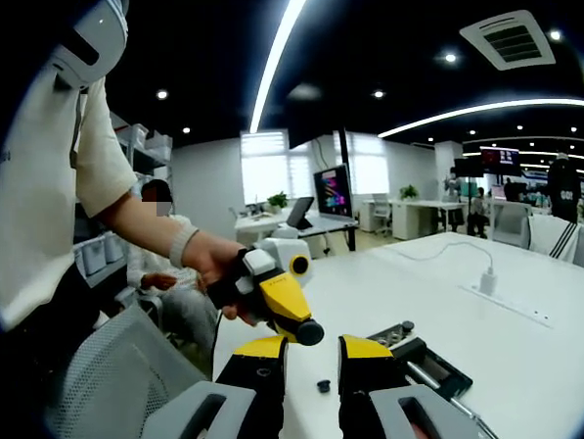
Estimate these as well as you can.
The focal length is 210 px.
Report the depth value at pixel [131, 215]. 260 millimeters
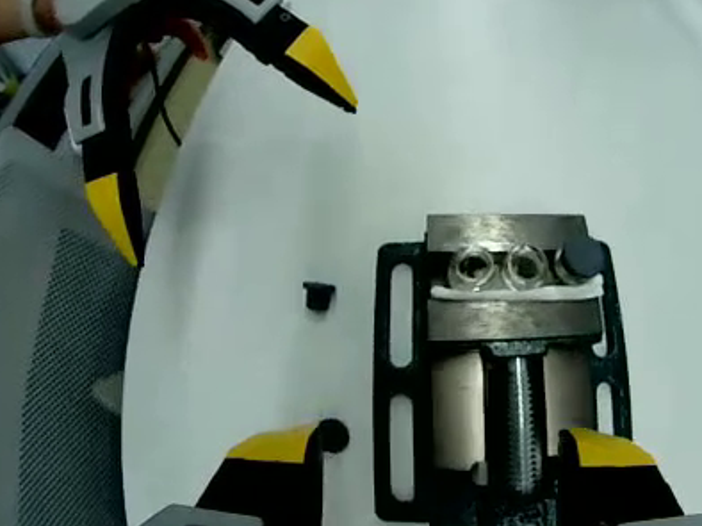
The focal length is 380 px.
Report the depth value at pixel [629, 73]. 234 millimeters
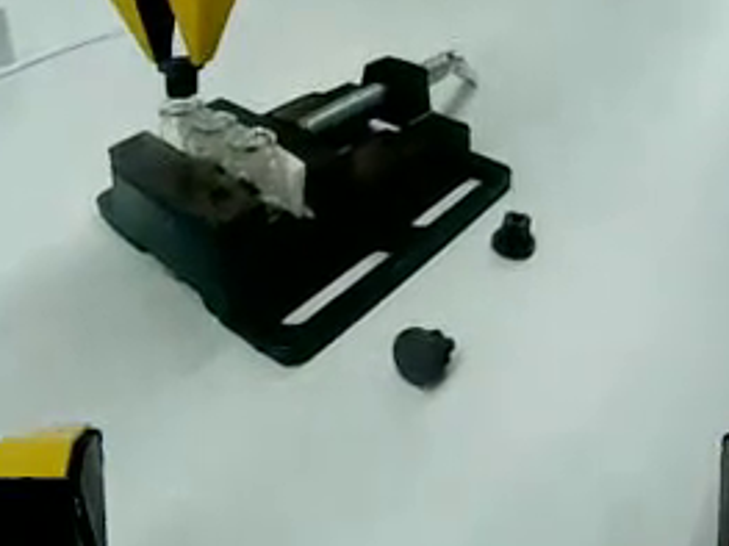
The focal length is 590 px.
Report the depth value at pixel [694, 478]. 153 millimeters
